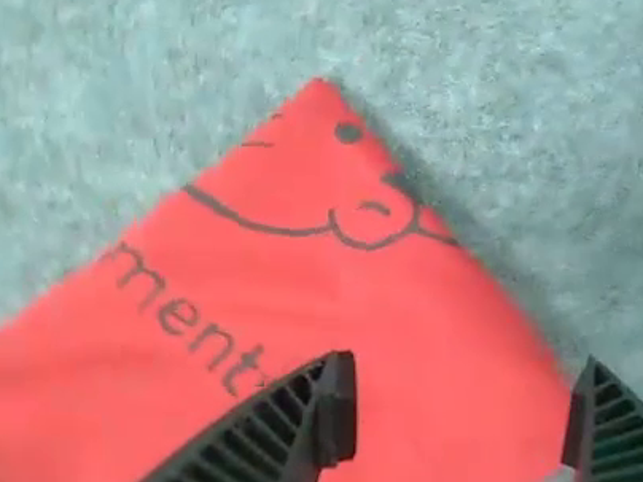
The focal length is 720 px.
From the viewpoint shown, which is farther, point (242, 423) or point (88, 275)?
point (88, 275)

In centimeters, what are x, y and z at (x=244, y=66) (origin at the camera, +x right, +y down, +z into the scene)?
(-2.7, -6.2, 26.2)

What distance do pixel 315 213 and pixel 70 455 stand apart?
110mm

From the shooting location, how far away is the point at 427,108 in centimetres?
25.3

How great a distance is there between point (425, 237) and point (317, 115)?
0.056 metres

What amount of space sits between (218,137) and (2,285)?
0.289ft

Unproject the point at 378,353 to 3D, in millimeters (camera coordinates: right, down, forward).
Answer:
(19, 37, 235)

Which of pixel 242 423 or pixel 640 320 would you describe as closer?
pixel 242 423

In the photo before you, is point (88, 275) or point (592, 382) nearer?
point (592, 382)

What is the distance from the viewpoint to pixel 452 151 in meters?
0.250

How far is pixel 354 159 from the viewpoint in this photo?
0.246 m

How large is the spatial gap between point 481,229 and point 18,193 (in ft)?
0.525

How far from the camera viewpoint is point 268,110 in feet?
0.848

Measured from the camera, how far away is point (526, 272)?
0.788 feet

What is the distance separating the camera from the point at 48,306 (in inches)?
9.79

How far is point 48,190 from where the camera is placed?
26.2cm

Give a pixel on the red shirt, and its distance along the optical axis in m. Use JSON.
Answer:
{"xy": [202, 341], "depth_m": 0.242}

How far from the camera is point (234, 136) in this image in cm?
25.8
